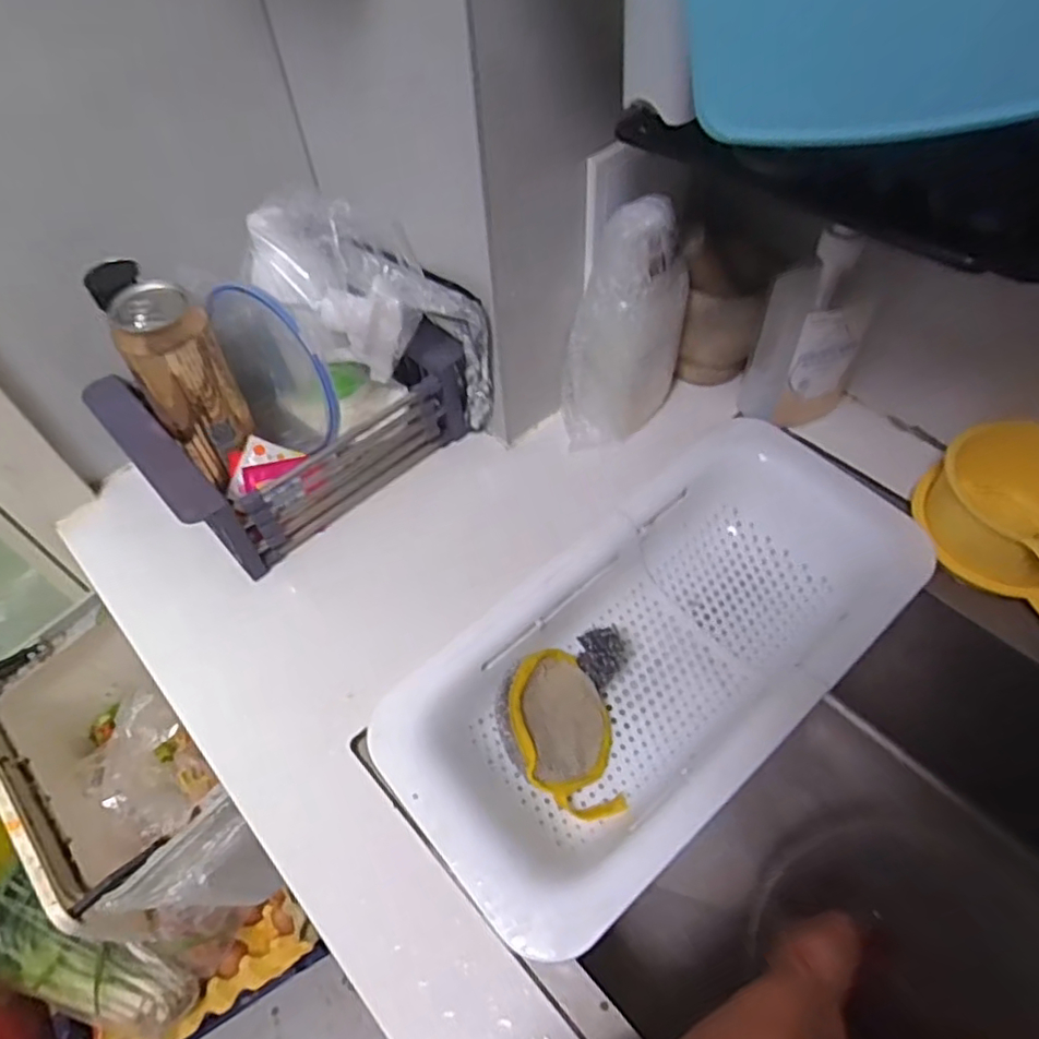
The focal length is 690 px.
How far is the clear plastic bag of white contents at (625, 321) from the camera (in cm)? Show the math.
Edges: (651, 194), (607, 444)
Physical size ≈ 20.5 cm
Size in pixels = sqrt((651 - 607)^2 + (444 - 194)^2) = 254 px
Distance = focal length * physical size / size in pixels = 690 * 20.5 / 254 = 55.7 cm
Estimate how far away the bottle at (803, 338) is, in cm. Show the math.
Edges: (845, 227), (780, 426)
Physical size ≈ 17.3 cm
Size in pixels = sqrt((845 - 780)^2 + (426 - 227)^2) = 209 px
Distance = focal length * physical size / size in pixels = 690 * 17.3 / 209 = 57.1 cm
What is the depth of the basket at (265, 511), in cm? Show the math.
Edges: (87, 407), (460, 344)
Physical size ≈ 32.2 cm
Size in pixels = sqrt((460 - 87)^2 + (407 - 344)^2) = 378 px
Distance = focal length * physical size / size in pixels = 690 * 32.2 / 378 = 58.8 cm
